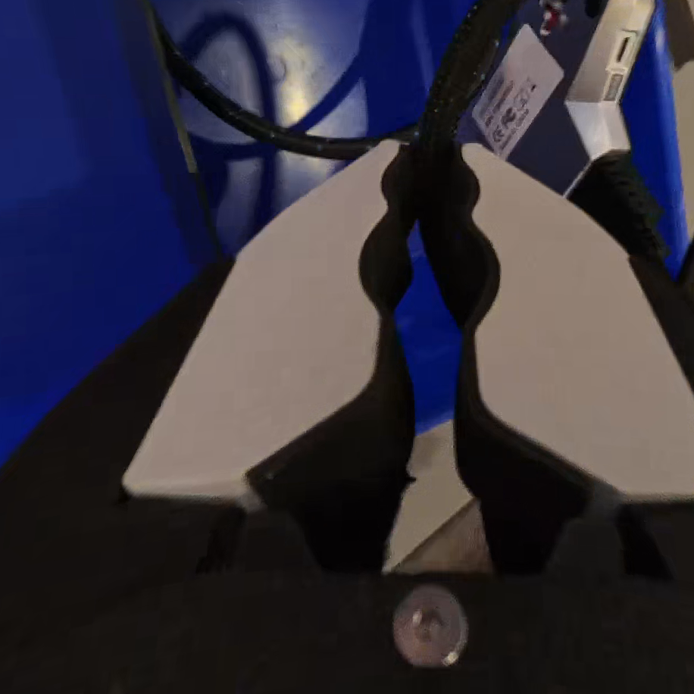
[request] Which of the spot at column 221, row 463 and the spot at column 471, row 545 is the camera farther from?
[reply] The spot at column 471, row 545.
[request] What's the camera depth reading for the spot at column 62, row 160? Use centimeters.
[reply] I'd say 21.5 cm.
[request] Based on this photo, what's the distance between the spot at column 221, row 463 and the spot at column 498, row 213? Use centimeters.
[reply] It comes to 5.8 cm.
[request] I'm trying to tell which is farther from the camera, the spot at column 293, row 142 or the spot at column 498, row 213.
[reply] The spot at column 293, row 142 sits farther back.
[request] What is the distance between the camera and the spot at column 613, row 76? Use centimeters.
[reply] 15.5 cm from the camera.
[request] How far back from the lens is the spot at column 348, row 558? Use centimeters.
[reply] Roughly 20.9 cm from the viewpoint.
